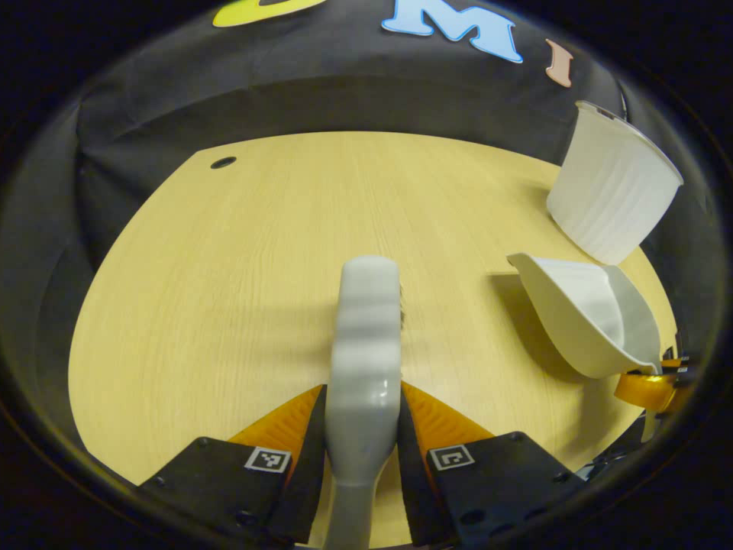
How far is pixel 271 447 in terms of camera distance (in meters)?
0.071

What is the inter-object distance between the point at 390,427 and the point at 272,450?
0.059 metres

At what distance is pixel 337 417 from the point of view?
0.099 meters

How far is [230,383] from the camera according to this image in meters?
0.172

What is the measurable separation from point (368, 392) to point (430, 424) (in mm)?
36

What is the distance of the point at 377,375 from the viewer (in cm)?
11.3

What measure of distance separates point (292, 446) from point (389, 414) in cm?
5.0

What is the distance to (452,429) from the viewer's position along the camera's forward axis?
0.278 ft

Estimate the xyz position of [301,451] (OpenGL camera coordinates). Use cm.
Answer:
(-2.6, -8.2, -7.1)

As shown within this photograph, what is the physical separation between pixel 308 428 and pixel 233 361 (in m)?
0.136

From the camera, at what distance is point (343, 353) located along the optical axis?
0.398 feet

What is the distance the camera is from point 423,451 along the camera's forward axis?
0.233ft

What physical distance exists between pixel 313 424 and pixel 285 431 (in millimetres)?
15

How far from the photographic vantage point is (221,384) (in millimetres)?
170

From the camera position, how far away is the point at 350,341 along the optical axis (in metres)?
0.125

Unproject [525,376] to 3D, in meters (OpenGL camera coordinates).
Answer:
(0.162, -0.115, -0.185)

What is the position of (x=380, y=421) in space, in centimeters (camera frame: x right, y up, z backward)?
(0.8, -8.1, -9.8)

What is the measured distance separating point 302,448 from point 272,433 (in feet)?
0.060
